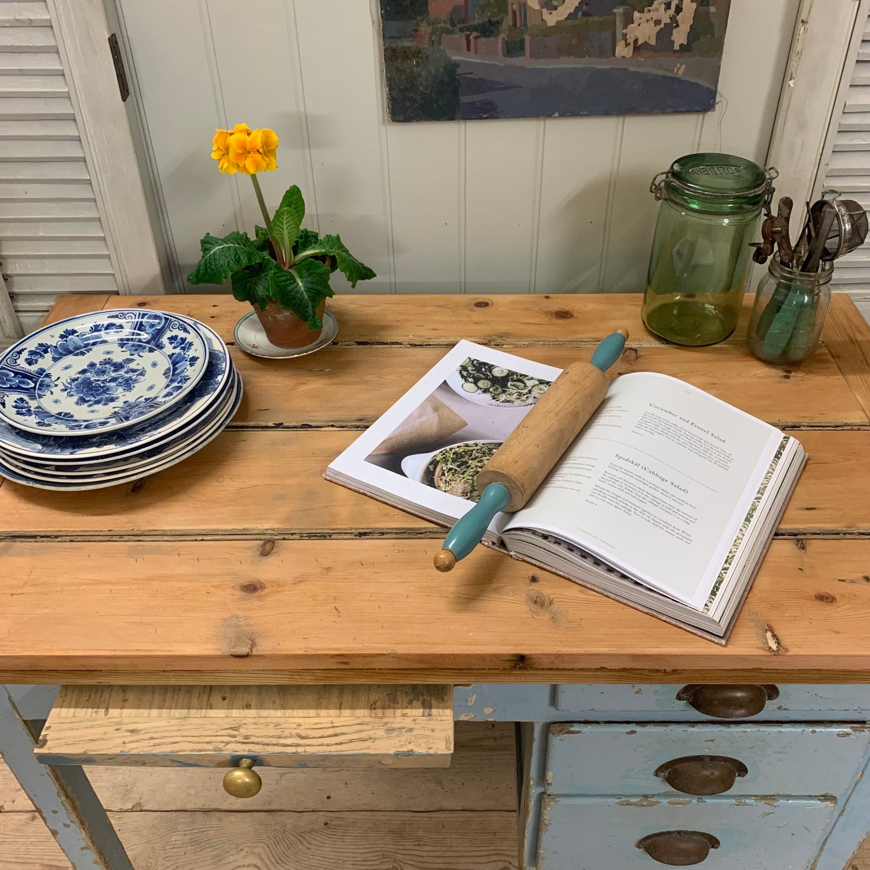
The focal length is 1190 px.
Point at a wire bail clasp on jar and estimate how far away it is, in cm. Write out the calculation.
Location: (715, 195)
Opposite edges: (650, 186), (774, 189)
Span in the image = sqrt((774 - 650)^2 + (189 - 186)^2) = 124 px
Real span ≈ 13.0 cm
Depth = focal length * real span / span in the image = 1190 * 13.0 / 124 = 124.8 cm
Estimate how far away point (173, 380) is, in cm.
117.5
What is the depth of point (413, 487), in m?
1.105
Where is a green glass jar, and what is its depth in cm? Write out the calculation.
Location: (702, 246)
Opposite edges: (680, 344), (725, 154)
Span in the image = sqrt((725 - 680)^2 + (344 - 154)^2) = 195 px
Real span ≈ 20.6 cm
Depth = focal length * real span / span in the image = 1190 * 20.6 / 195 = 125.7 cm
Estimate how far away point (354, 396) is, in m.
1.225
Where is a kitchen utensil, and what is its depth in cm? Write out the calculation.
Location: (533, 447)
Opposite edges: (439, 569), (627, 330)
Span in the image = sqrt((627 - 439)^2 + (569 - 330)^2) = 304 px
Real span ≈ 27.1 cm
Depth = focal length * real span / span in the image = 1190 * 27.1 / 304 = 106.1 cm
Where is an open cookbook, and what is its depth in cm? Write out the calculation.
Location: (607, 490)
Opposite edges: (371, 428), (774, 529)
Span in the image = sqrt((774 - 371)^2 + (529 - 428)^2) = 415 px
Real span ≈ 37.8 cm
Depth = focal length * real span / span in the image = 1190 * 37.8 / 415 = 108.4 cm
